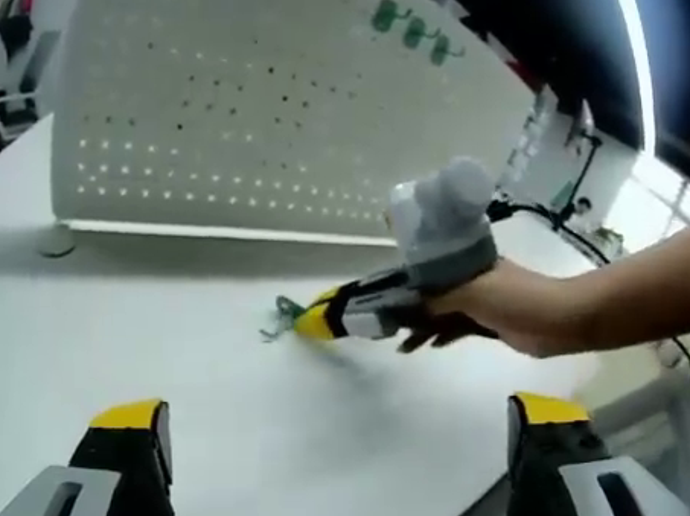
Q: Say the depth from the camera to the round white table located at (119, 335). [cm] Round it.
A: 21 cm
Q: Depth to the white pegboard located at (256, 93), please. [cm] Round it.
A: 30 cm
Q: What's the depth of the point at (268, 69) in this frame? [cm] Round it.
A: 28 cm
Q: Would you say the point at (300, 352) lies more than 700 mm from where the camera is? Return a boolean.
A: false
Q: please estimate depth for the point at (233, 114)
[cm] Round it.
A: 30 cm
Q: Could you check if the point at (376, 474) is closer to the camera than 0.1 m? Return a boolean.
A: false
